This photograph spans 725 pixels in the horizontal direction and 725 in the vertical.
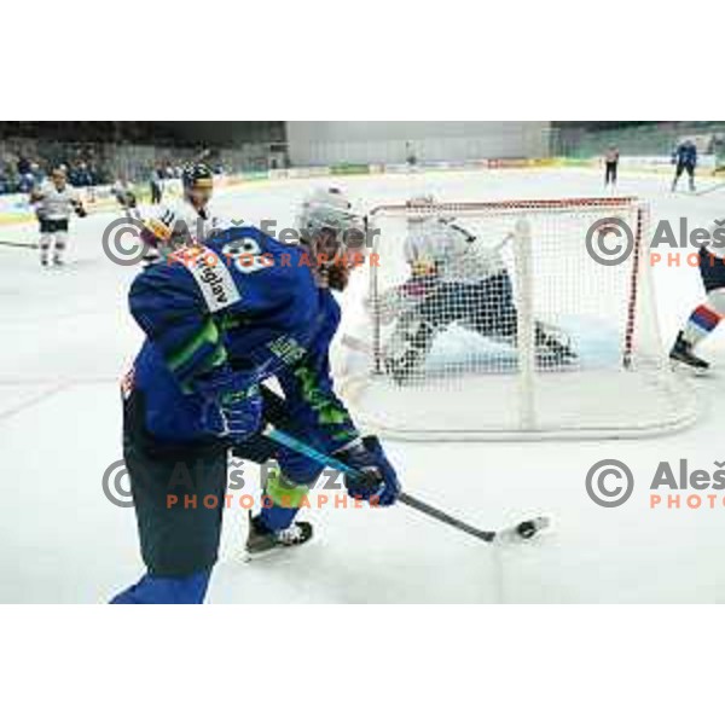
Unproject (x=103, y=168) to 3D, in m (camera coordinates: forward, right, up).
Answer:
(6.12, -2.12, 1.59)

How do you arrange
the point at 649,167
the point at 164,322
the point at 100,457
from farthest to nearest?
the point at 649,167 > the point at 100,457 > the point at 164,322

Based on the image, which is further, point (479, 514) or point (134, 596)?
point (479, 514)

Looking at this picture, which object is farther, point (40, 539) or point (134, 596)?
point (40, 539)

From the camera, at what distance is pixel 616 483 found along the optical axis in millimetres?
2029

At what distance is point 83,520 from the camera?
6.28 feet

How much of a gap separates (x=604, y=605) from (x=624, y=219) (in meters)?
1.70

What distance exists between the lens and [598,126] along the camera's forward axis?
13.6 ft

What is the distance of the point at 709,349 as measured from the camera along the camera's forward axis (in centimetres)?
319

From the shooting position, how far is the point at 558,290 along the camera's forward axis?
9.73 feet

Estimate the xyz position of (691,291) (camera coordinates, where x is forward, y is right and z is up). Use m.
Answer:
(4.28, 1.88, 0.40)

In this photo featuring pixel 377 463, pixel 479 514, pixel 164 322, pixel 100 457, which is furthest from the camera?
pixel 100 457

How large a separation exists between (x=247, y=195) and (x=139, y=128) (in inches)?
102

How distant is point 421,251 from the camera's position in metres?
2.76

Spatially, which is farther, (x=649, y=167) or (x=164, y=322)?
(x=649, y=167)

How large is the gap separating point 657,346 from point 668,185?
4895mm

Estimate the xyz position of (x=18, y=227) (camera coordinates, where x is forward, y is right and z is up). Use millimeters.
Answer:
(6492, -2983, 1169)

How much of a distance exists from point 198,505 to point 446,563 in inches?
26.9

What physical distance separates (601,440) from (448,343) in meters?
0.98

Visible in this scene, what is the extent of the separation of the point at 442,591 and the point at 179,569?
0.61m

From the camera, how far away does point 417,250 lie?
2779 mm

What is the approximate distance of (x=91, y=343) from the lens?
12.0 ft

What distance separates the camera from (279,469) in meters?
1.65
